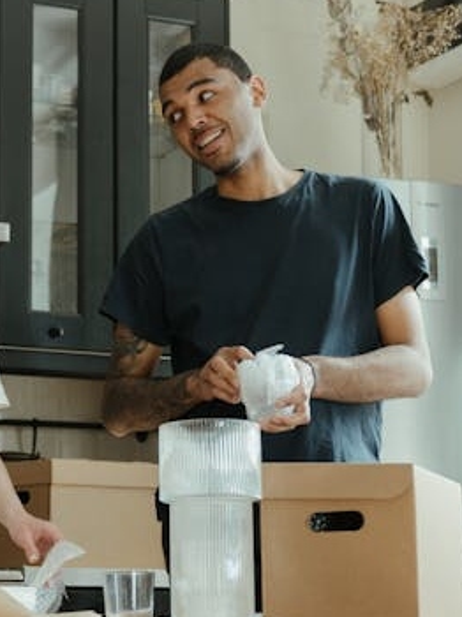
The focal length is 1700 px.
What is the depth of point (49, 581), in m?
1.615
